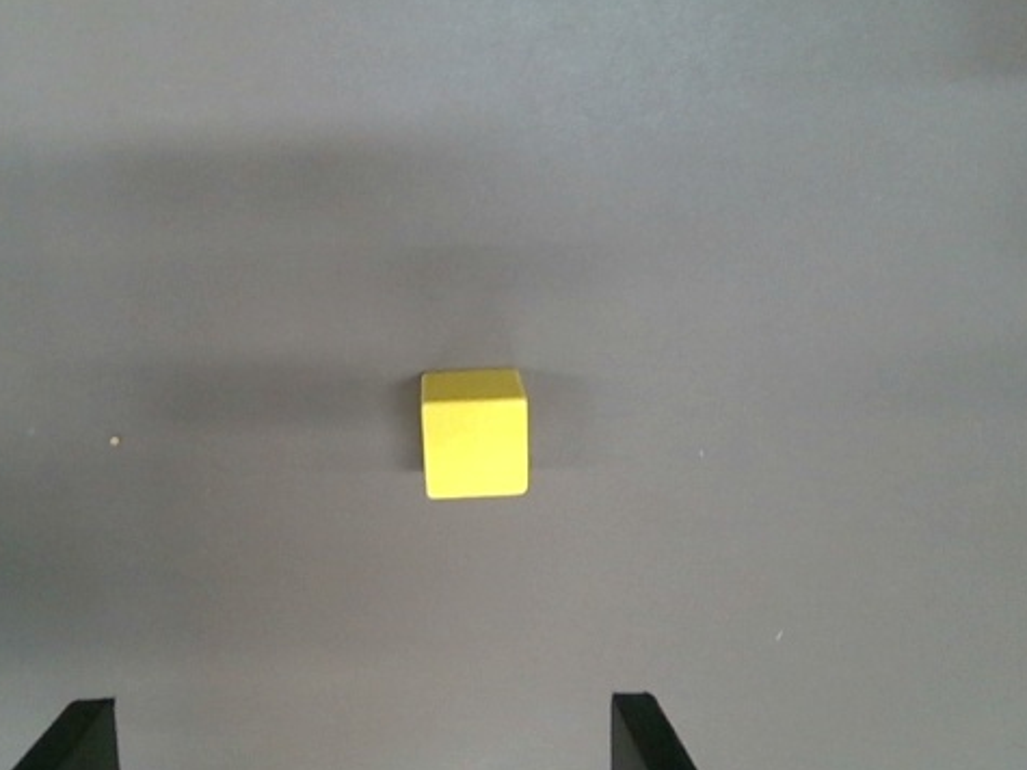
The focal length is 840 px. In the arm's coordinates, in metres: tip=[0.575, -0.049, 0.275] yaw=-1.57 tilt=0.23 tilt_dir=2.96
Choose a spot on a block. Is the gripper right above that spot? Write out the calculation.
Block: at (474, 435)
Where the gripper would land: (415, 340)
Offset right in the image ~ 0.030 m
Offset up in the image ~ -0.035 m
Image right, in the arm's axes = (cos(yaw), sin(yaw)) = (cos(-1.57), sin(-1.57)) = (0.001, -1.000)
Image up, in the arm's axes = (-sin(yaw), cos(yaw)) = (1.000, 0.001)
Move = offset right * image right + offset up * image up = 0.030 * (0.001, -1.000) + (-0.035) * (1.000, 0.001) = (-0.035, -0.030) m
Goal = tip + move = (0.575, -0.049) + (-0.035, -0.030) = (0.540, -0.079) m
Length of the move = sqrt((-0.035)**2 + (-0.030)**2) = 0.046 m
Lined up (within 0.02 m)? 0.046 >= 0.02, so no
